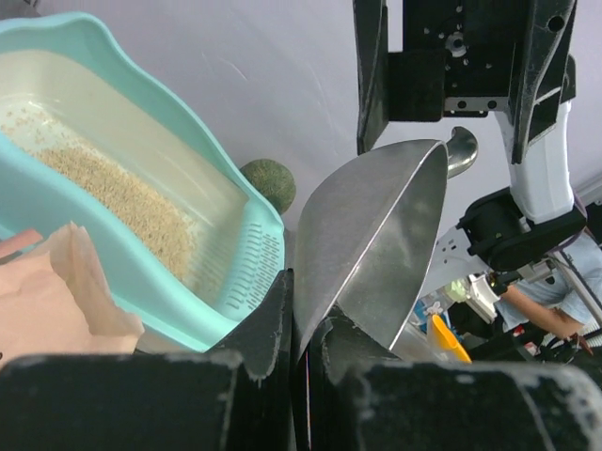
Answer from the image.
Q: What is the direct line distance between pixel (82, 121) and pixel (324, 36)? Give it in centimeters.
A: About 43.7 cm apart.
Q: depth from camera for pixel (165, 63)
Give it in centimeters.
A: 80.1 cm from the camera.
Q: Could you estimate how far pixel (324, 36) is from the camera? Give it in centimeters.
A: Its depth is about 74.0 cm.
Q: Need to know how much deeper pixel (82, 121) is than pixel (53, 179). Give it in centimeters.
A: Looks like 26.2 cm.
Q: How far from pixel (53, 179) is pixel (15, 201)? Give it in centimeters.
A: roughly 4.0 cm
Q: camera to pixel (47, 90) distance pls
Give it in centimeters.
A: Looks like 58.8 cm.
